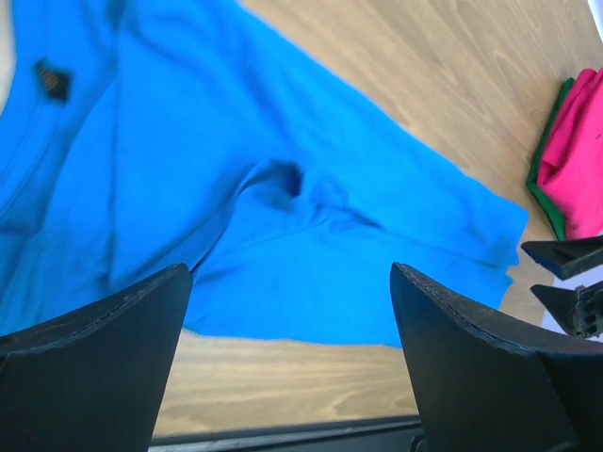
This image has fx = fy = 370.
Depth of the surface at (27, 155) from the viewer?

About 7.4 inches.

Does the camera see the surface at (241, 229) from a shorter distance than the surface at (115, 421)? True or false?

False.

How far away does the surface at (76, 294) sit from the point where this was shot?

About 8.3 inches.

